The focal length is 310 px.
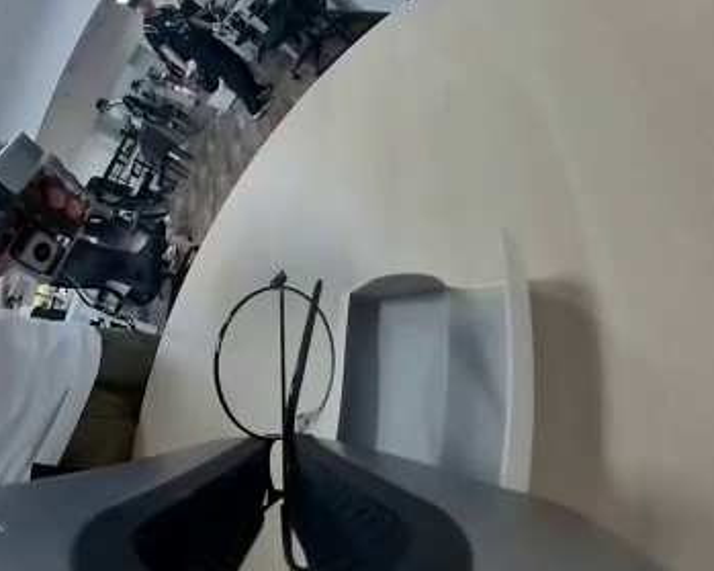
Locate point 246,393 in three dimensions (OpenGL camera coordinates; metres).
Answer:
(-0.092, -0.094, -0.243)

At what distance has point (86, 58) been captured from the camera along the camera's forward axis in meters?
2.32

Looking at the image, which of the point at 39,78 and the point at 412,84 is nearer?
the point at 412,84

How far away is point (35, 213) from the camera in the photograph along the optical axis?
0.472 feet

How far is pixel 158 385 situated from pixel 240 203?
0.967ft

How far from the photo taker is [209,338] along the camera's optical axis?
319 mm

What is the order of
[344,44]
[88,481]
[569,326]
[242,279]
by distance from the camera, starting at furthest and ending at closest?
[344,44], [242,279], [569,326], [88,481]

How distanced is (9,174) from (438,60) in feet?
1.11

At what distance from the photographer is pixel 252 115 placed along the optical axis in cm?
240.6

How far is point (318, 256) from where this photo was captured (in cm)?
24.3

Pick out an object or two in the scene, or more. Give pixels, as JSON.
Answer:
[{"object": "round wooden table", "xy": [694, 177]}, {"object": "grey glasses case", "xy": [428, 369]}]

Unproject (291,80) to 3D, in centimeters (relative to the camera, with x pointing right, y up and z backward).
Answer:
(-46.1, 163.8, -216.6)

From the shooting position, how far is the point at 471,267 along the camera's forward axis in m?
0.16

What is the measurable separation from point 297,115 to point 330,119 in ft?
0.27

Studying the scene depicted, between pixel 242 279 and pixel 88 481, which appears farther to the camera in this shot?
pixel 242 279

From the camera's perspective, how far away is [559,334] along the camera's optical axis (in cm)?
12.5

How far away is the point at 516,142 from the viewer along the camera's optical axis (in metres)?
0.17

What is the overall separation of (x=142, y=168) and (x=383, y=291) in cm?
380.0
